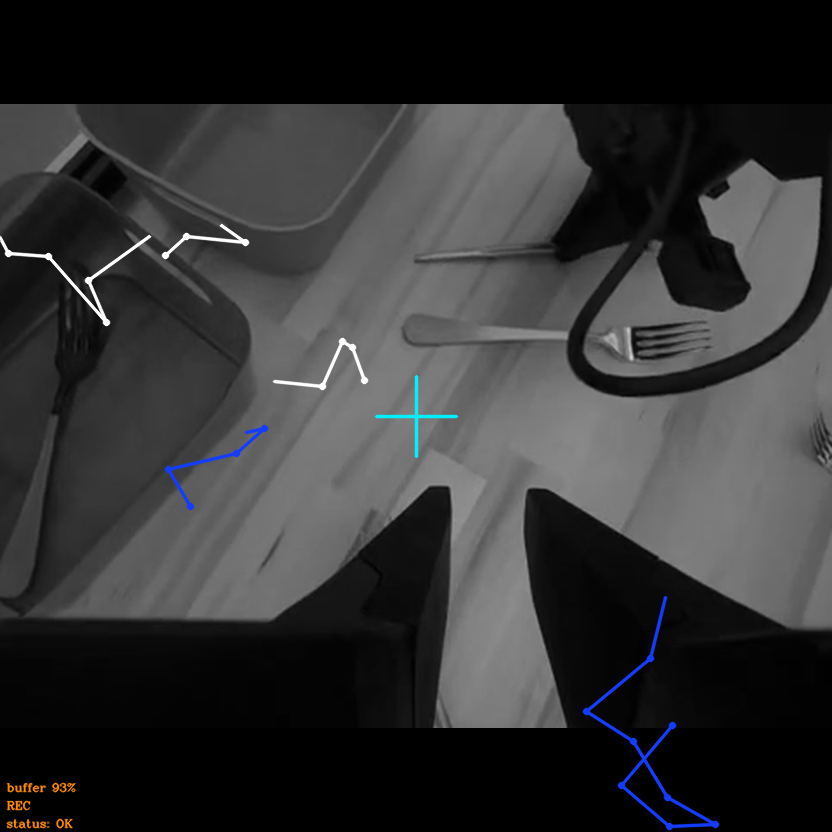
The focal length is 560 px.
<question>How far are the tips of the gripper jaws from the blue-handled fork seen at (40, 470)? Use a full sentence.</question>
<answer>The blue-handled fork seen at (40, 470) lies roughly 11.7 in from the fingertips.</answer>
